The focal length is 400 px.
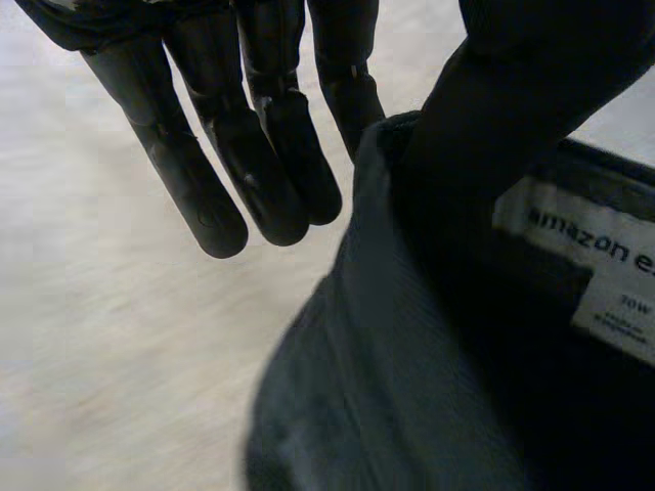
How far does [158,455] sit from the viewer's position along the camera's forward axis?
54.7 centimetres

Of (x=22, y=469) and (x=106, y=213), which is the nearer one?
(x=22, y=469)

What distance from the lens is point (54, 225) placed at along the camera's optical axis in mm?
608

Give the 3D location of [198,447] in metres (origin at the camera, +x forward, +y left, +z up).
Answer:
(0.559, 0.183, -0.278)

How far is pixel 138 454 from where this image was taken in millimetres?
543

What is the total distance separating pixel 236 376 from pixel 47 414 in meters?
0.25

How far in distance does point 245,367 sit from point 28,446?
0.29m

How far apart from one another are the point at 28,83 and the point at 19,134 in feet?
0.32

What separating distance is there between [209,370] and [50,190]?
1.231 ft

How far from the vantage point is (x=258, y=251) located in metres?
0.66

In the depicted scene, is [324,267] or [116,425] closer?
[116,425]

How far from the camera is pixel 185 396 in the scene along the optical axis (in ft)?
1.88

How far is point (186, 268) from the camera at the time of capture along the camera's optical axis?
626mm

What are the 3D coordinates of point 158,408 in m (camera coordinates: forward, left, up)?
(0.563, 0.240, -0.226)

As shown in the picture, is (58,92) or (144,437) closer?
(144,437)

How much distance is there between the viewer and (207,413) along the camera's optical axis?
1.879ft

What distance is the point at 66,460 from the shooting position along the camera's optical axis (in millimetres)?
526

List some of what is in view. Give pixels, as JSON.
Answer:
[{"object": "white label", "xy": [591, 263]}]
